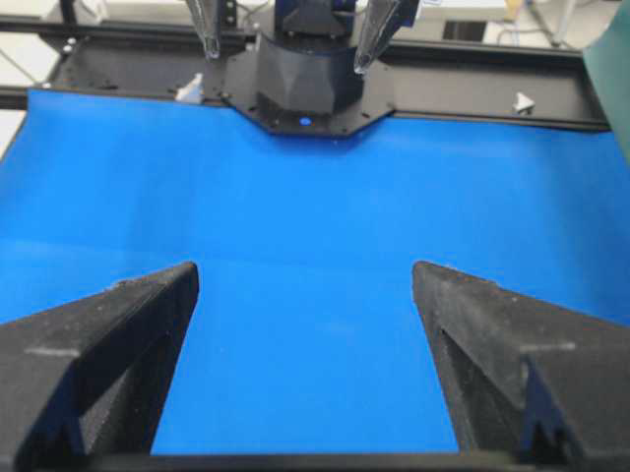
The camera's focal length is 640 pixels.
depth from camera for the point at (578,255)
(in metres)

0.619 metres

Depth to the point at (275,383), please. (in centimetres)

50.1 centimetres

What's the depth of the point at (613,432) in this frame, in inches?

3.1 inches

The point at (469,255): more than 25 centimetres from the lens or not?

Yes

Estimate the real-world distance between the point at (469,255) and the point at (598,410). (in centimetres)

54.4 centimetres

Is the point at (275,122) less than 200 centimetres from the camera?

Yes

